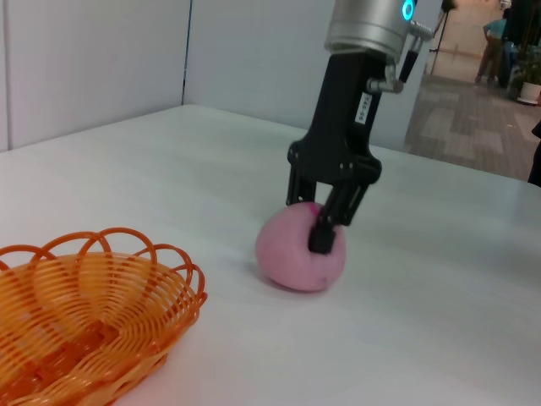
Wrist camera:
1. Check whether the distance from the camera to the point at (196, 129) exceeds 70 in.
nope
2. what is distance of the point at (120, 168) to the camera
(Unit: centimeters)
54.1 cm
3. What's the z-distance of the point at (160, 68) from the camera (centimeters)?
76.2 cm
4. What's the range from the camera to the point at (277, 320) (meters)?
0.332 m
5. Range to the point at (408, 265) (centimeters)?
43.0 cm
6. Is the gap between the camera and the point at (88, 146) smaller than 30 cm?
nope
